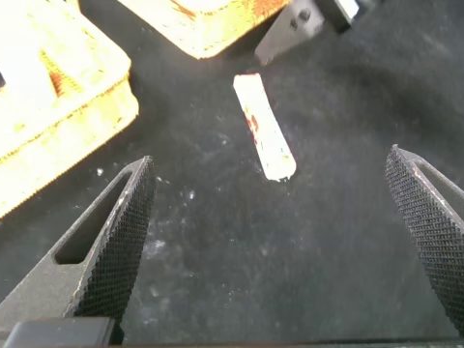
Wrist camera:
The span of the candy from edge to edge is 3 cm.
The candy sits 33 cm from the camera.
